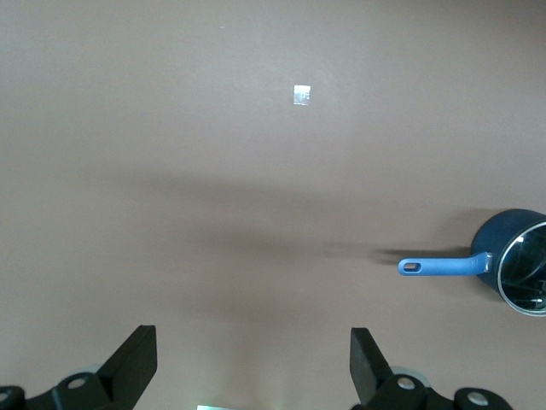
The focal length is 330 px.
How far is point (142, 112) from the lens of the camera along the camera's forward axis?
54.0 centimetres

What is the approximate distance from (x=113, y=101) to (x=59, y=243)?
27.4 cm

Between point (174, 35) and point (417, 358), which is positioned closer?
point (174, 35)

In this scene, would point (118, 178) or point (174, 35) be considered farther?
point (118, 178)

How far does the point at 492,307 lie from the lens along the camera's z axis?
2.129 feet

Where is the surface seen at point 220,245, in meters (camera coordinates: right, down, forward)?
(-0.100, 0.067, 0.600)

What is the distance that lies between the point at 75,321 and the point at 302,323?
0.437m

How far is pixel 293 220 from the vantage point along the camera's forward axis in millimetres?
592

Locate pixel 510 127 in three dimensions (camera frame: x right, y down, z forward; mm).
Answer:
(404, -139, 563)

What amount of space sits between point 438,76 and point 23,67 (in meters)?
0.666

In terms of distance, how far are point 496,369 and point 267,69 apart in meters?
0.749

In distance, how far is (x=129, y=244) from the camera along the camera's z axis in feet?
1.952

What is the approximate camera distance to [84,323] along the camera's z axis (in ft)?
2.071

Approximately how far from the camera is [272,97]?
0.540m

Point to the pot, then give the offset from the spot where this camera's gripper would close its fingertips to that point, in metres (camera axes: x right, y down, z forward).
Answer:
[512,236], offset (0.394, -0.018, 0.367)

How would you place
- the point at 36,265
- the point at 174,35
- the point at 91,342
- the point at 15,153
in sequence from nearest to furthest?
the point at 174,35
the point at 15,153
the point at 36,265
the point at 91,342

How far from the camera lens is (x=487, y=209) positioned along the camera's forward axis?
0.598 meters

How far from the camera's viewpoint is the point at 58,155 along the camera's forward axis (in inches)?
21.77
